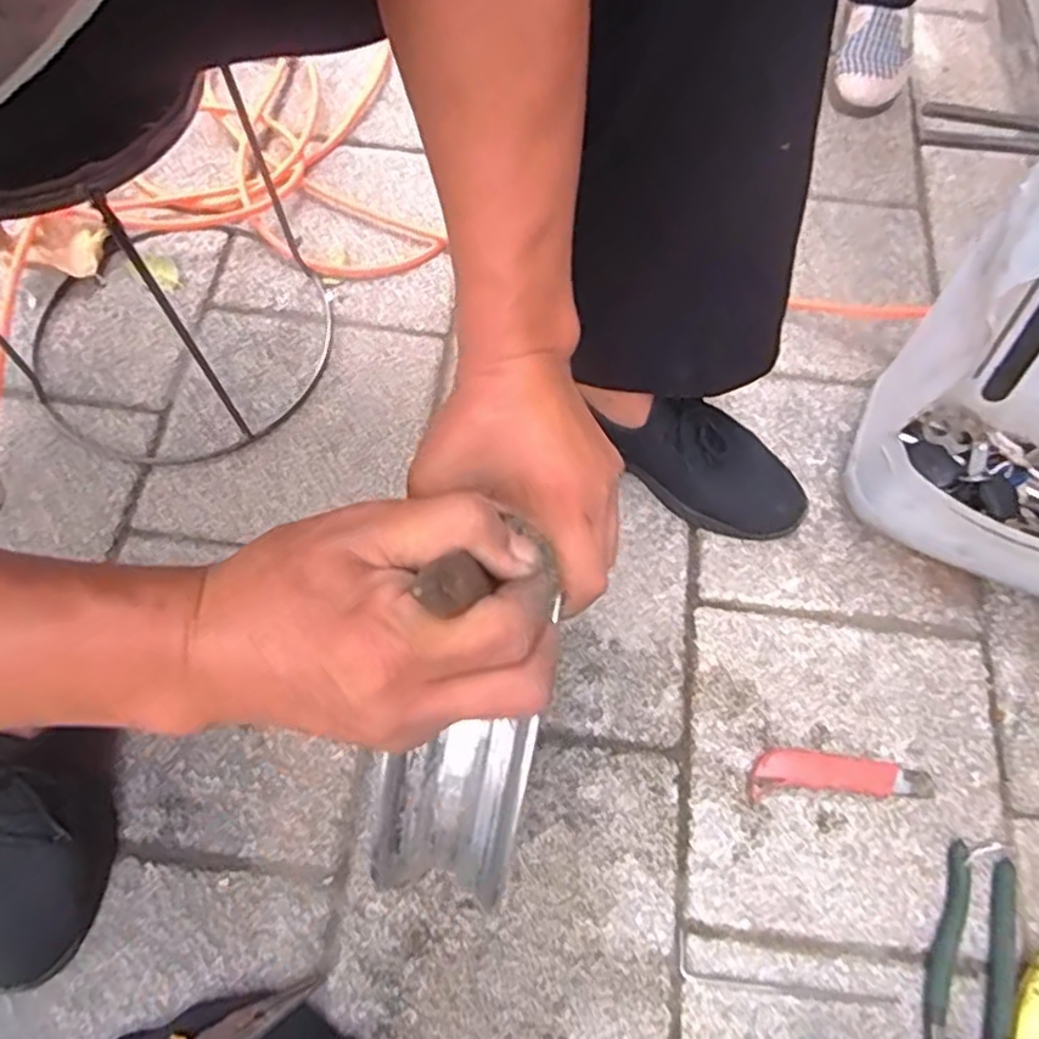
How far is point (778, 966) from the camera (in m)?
0.538
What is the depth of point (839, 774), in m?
0.585
